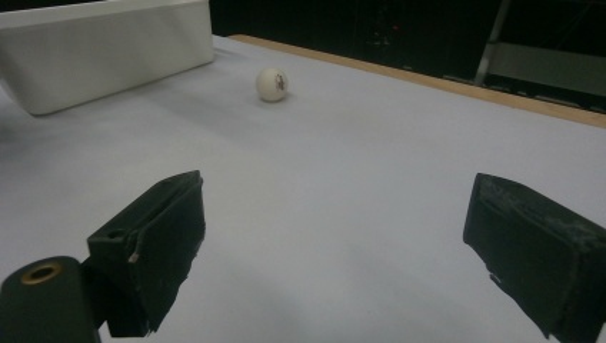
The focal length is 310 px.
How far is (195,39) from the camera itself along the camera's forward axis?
1.505 ft

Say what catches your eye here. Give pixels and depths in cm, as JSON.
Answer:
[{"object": "ball", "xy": [273, 83], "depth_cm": 36.9}]

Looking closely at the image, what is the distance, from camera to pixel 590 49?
131.7 centimetres

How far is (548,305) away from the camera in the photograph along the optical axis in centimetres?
6.0

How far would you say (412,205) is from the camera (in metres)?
0.244

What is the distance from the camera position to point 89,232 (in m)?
0.224

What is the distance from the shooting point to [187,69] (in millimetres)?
479

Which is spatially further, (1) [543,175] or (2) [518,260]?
(1) [543,175]

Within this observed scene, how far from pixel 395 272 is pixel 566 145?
25.1 centimetres

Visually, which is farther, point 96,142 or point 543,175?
point 96,142

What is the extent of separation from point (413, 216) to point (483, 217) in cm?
16.3

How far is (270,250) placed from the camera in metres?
0.211

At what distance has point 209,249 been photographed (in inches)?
8.36

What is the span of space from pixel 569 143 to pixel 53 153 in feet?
1.691

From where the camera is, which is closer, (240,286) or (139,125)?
(240,286)

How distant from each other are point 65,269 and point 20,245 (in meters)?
0.219

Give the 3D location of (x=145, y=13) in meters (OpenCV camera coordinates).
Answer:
(-0.200, -0.203, 0.393)

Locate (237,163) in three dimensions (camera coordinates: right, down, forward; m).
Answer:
(-0.059, -0.008, 0.289)
